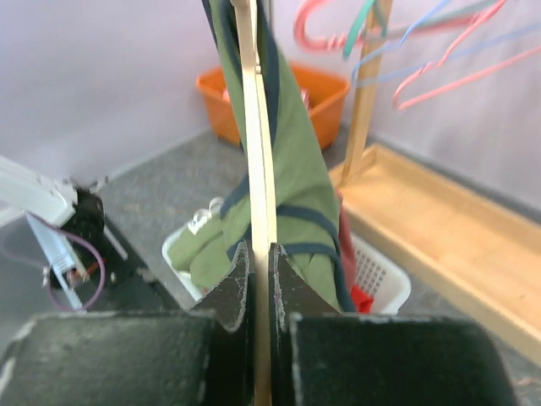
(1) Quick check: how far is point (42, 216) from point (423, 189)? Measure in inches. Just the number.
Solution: 30.8
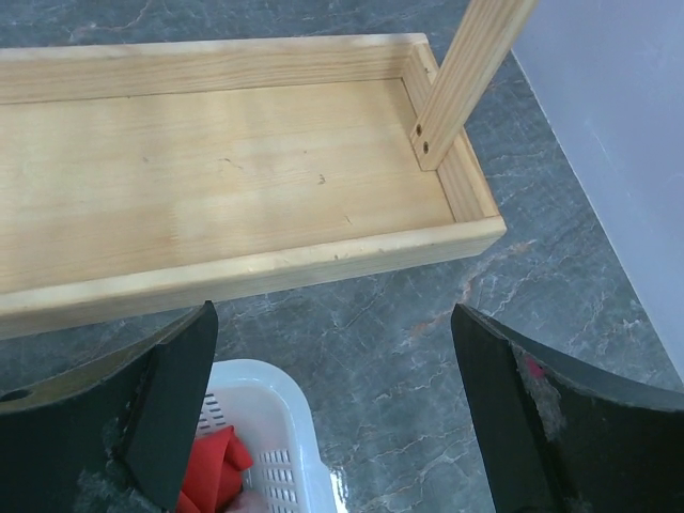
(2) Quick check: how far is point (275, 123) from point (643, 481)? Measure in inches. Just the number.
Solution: 16.2
